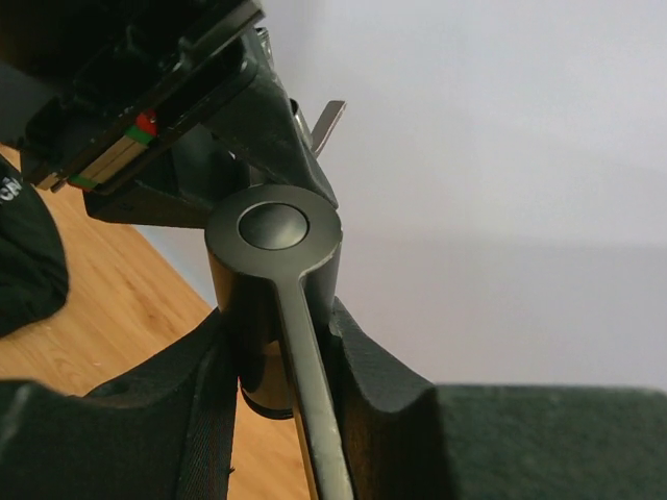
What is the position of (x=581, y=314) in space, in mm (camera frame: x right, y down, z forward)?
(408, 106, 770)

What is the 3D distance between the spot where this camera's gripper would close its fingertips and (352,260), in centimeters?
61.3

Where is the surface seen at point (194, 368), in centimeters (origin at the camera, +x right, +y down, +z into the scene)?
(-2.7, 2.3, 8.4)

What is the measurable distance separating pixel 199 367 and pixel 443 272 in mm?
706

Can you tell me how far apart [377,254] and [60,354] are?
484 mm

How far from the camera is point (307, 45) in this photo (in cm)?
68.6

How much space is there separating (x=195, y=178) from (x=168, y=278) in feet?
2.023

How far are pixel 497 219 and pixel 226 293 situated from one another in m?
0.704

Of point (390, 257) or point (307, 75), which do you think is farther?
point (390, 257)

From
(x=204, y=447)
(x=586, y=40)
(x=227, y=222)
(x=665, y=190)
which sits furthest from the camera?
(x=665, y=190)

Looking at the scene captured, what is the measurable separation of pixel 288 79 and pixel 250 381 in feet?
2.156

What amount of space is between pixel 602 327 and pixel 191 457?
0.851 meters

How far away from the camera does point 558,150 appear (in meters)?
0.713

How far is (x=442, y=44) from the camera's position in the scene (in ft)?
2.235

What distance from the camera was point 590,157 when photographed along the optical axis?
28.10 inches

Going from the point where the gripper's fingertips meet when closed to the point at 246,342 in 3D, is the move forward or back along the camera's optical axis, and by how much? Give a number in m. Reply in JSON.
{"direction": "back", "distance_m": 0.042}

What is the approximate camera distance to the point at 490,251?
2.464 feet

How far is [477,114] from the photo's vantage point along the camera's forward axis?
2.306ft

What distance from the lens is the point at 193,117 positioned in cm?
10.8

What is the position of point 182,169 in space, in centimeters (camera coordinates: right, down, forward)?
(-4.9, -2.6, 14.3)

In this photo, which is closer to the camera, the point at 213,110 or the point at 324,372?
the point at 324,372

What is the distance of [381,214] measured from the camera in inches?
29.20

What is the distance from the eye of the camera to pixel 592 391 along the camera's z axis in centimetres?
3.6

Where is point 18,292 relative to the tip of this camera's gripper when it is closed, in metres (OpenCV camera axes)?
(-0.282, 0.021, 0.254)

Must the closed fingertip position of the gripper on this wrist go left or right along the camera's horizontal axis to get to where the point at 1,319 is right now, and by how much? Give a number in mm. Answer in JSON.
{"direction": "left", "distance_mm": 292}

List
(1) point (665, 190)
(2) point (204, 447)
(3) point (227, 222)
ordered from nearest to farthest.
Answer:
(2) point (204, 447) → (3) point (227, 222) → (1) point (665, 190)

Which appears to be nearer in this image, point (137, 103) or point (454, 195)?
point (137, 103)
